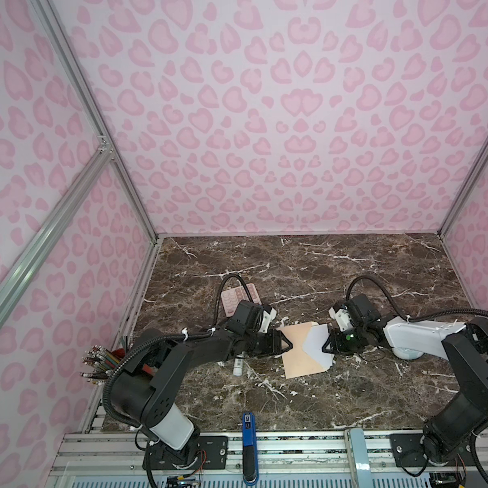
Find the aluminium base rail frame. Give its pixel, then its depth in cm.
(326, 459), 73.9 cm
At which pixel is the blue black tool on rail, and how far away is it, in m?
(250, 454), 0.723 m
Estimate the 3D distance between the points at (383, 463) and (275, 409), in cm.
29.0
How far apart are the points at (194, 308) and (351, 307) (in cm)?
53.2
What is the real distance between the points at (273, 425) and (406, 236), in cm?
86.3
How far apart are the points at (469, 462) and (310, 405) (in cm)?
39.5
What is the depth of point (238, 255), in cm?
116.9
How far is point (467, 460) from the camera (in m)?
0.731
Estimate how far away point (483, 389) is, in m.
0.458
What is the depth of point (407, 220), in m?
1.229
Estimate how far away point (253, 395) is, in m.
0.839
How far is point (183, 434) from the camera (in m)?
0.624
